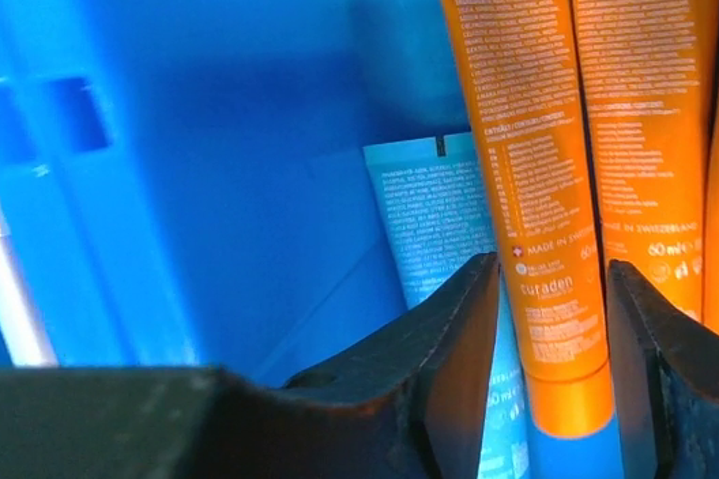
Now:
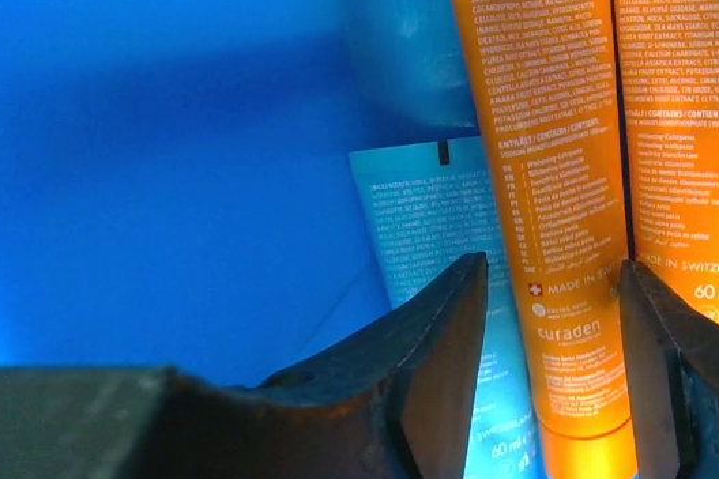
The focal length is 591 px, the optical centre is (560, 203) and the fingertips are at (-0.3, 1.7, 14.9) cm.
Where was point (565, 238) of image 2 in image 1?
[540, 207]
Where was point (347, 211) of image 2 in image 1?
[361, 195]
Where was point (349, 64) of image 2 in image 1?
[362, 75]
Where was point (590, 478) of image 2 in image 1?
[568, 420]
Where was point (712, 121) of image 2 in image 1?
[655, 110]
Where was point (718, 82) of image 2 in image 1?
[657, 79]
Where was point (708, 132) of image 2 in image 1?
[652, 119]
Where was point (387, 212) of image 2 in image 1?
[395, 195]
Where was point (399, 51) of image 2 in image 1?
[403, 63]
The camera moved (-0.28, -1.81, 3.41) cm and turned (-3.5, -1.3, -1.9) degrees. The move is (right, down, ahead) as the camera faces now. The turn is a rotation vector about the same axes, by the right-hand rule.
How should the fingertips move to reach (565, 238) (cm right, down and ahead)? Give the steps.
Match in image 1: (540, 207)
Lens distortion: small
Corrected for the turn = (540, 207) rotated by (3.5, 1.3, 1.9) degrees = (554, 170)
Parallax in y = 170 - 238 = -68 px
Pixels from centre = 170 - 203 = -33 px
Depth = (focal length * move down - pixels from centre * move ahead) / parallax = (591 * (-1.81) - (-33) * 3.41) / (-68) = (-1069.71 - (-112.53)) / (-68) = -957.18 / (-68) = 14.1 cm
Right of the camera = (x - centre x) * depth / focal length = (565 - 560) * 14.1 / 591 = 0.1 cm
Down from the camera = (y - centre y) * depth / focal length = (238 - 203) * 14.1 / 591 = 0.8 cm
Offset = (right, down, depth) - fingertips = (0.1, 0.8, 14.1) - (-0.3, 1.7, 14.9) = (0.4, -0.9, -0.8) cm
Between the fingers? maybe
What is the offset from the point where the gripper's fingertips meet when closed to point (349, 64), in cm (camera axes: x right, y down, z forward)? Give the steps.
Match in image 1: (362, 75)
Lens distortion: small
Corrected for the turn = (362, 75) rotated by (3.5, 1.3, 1.9) degrees = (379, 31)
Parallax in y = 31 - 64 = -33 px
Pixels from centre = 31 - 203 = -172 px
Depth = (focal length * move down - pixels from centre * move ahead) / parallax = (591 * (-1.81) - (-172) * 3.41) / (-33) = (-1069.71 - (-586.52)) / (-33) = -483.19 / (-33) = 14.6 cm
Right of the camera = (x - centre x) * depth / focal length = (349 - 560) * 14.6 / 591 = -5.2 cm
Down from the camera = (y - centre y) * depth / focal length = (64 - 203) * 14.6 / 591 = -3.4 cm
Offset = (right, down, depth) - fingertips = (-5.2, -3.4, 14.6) - (-0.3, 1.7, 14.9) = (-4.9, -5.1, -0.3) cm
Between the fingers? no
